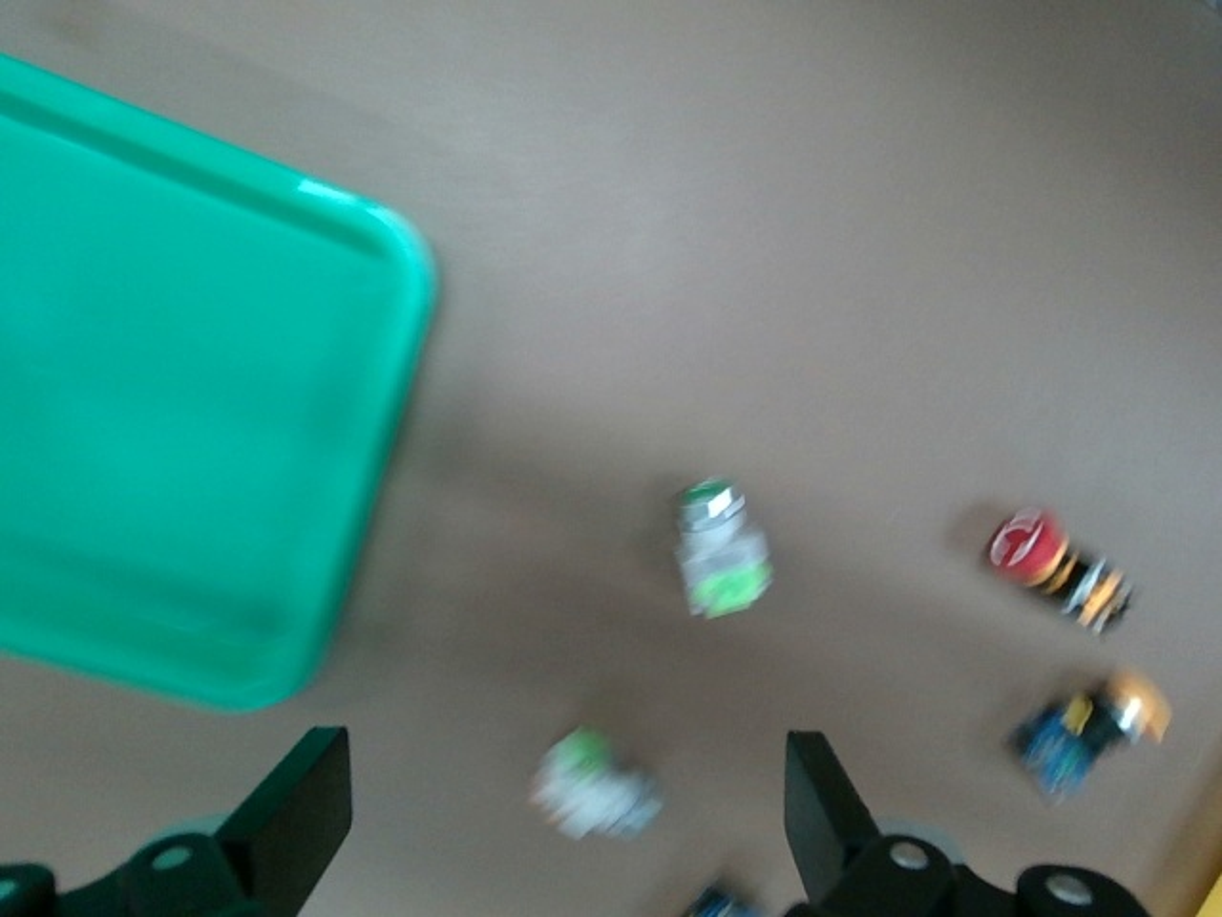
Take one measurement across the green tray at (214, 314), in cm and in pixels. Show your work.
Actual size: about 27.1 cm
Edge pixels: (80, 668), (226, 144)
Apparent size = sqrt((226 - 80)^2 + (668 - 144)^2) = 544 px
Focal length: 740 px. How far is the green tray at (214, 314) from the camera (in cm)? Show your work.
Distance from the camera = focal length * actual size / apparent size = 740 * 27.1 / 544 = 36.9 cm
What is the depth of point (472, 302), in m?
0.38
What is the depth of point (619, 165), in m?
0.36
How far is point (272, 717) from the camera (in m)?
0.42
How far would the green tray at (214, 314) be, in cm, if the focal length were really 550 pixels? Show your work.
Distance from the camera = focal length * actual size / apparent size = 550 * 27.1 / 544 = 27.4 cm
